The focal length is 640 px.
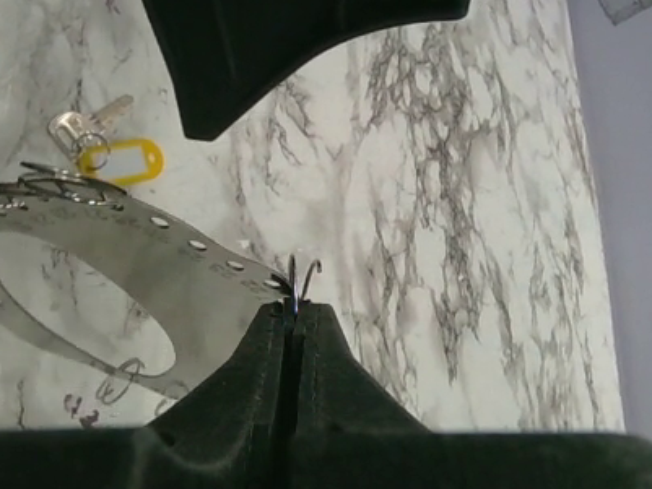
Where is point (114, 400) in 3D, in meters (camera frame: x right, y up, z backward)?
(-0.099, -0.073, -0.299)

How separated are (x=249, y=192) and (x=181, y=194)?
0.05 meters

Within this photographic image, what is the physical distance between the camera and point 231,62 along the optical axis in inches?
8.70

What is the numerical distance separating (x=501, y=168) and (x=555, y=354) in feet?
0.62

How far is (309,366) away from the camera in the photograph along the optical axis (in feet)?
0.33

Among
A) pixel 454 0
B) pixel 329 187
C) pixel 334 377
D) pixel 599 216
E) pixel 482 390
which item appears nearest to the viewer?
pixel 334 377

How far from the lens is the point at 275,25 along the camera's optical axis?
0.682 ft

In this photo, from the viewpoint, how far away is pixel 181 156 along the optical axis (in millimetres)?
356

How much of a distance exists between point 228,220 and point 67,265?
10.0 centimetres

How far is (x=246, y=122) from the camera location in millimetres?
396

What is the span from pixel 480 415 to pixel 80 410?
1.069ft

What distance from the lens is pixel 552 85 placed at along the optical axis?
75.7cm

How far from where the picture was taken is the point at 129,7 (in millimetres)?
353

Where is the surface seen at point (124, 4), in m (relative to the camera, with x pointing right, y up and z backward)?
(-0.112, 0.134, -0.350)

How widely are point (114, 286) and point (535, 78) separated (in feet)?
1.91

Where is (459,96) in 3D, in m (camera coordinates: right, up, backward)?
(0.124, 0.138, -0.592)

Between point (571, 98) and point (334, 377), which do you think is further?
point (571, 98)

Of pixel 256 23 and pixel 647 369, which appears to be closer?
pixel 256 23

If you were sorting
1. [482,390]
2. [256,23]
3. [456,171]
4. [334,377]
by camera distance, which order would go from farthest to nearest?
[456,171]
[482,390]
[256,23]
[334,377]

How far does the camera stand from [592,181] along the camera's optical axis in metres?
0.78

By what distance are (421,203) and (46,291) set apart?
306 mm

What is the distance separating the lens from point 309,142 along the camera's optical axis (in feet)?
1.42

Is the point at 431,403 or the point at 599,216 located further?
the point at 599,216
